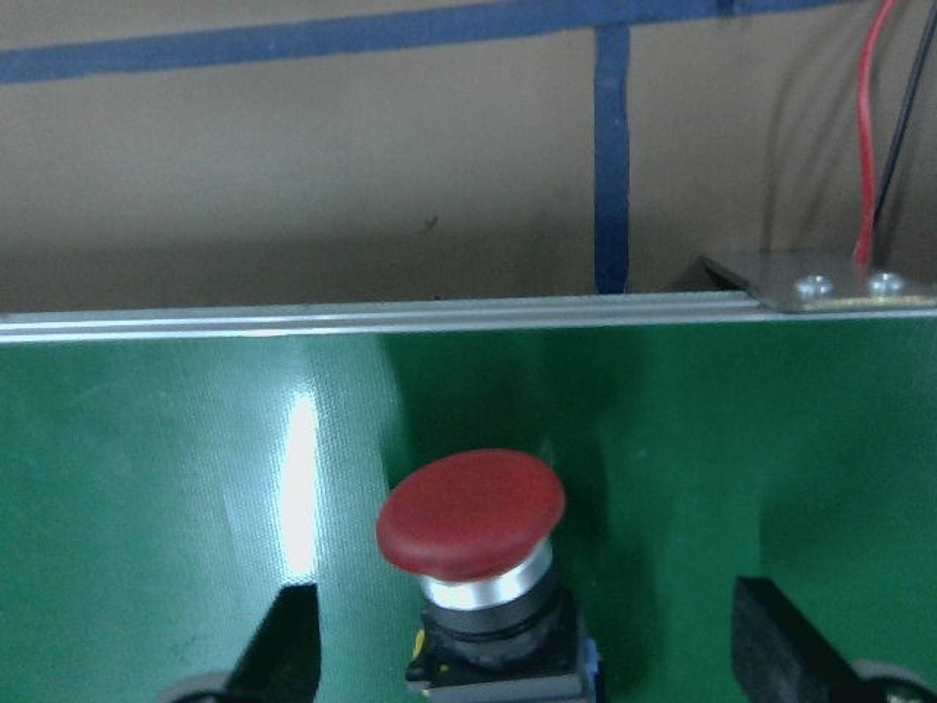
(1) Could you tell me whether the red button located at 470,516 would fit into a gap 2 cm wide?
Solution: no
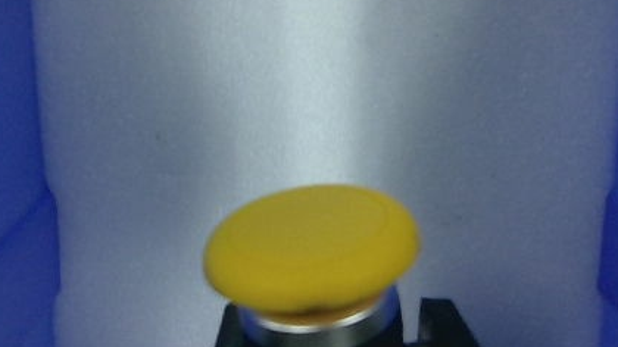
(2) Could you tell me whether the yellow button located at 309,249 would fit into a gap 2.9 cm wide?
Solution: no
